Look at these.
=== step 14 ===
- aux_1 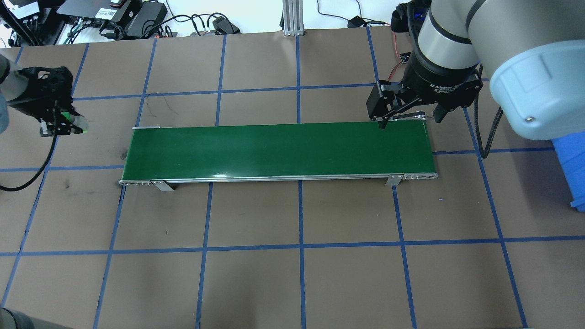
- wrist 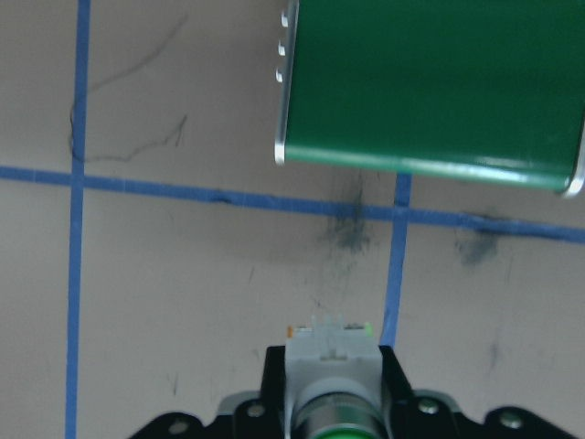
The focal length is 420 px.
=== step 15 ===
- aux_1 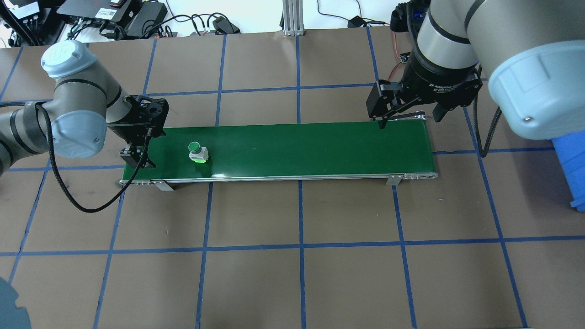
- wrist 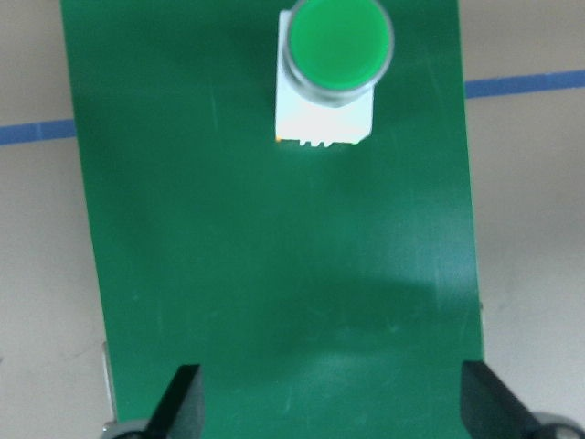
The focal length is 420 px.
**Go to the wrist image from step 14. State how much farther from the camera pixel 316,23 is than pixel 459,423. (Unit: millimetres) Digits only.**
114

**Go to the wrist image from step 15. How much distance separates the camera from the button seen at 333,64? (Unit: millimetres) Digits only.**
116

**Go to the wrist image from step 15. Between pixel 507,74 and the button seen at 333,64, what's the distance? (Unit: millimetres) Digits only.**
169

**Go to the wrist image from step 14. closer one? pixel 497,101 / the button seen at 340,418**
button seen at 340,418

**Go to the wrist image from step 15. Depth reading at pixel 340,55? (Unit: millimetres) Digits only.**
115

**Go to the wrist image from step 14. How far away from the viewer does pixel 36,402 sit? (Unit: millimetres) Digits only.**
342

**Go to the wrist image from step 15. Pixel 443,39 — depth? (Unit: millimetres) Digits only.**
160

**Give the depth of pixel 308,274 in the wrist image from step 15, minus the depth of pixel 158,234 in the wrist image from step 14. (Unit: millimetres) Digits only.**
-151

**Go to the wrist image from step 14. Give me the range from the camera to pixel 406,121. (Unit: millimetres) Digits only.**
222

